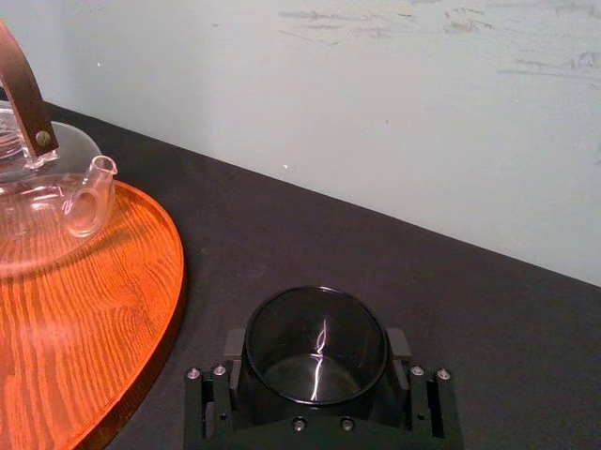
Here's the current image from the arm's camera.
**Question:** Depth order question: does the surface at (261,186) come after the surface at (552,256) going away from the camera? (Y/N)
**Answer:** Y.

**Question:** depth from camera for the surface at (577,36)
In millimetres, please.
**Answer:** It's roughly 237 mm from the lens.

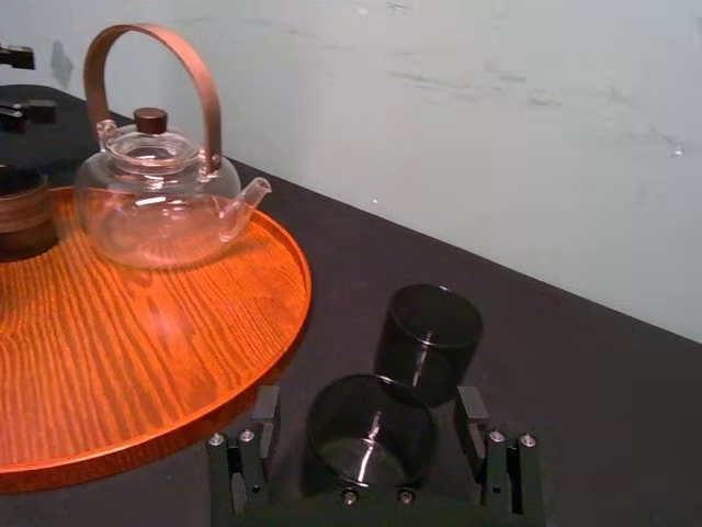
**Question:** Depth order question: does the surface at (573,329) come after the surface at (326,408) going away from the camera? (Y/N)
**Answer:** Y.

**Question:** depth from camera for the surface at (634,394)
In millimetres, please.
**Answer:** It's roughly 333 mm from the lens.

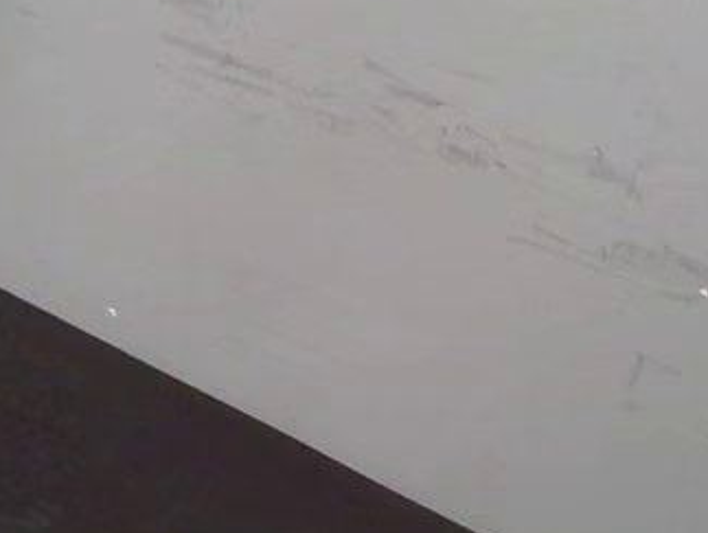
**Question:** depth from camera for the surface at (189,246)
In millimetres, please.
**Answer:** It's roughly 449 mm from the lens.

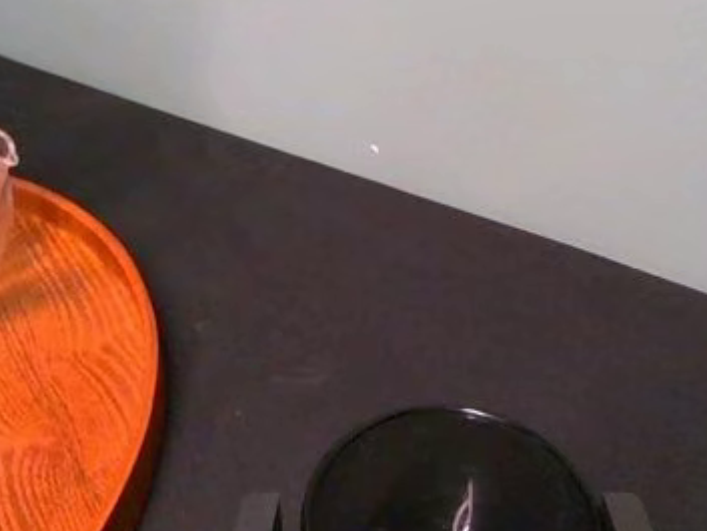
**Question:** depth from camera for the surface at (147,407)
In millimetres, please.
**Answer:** It's roughly 259 mm from the lens.

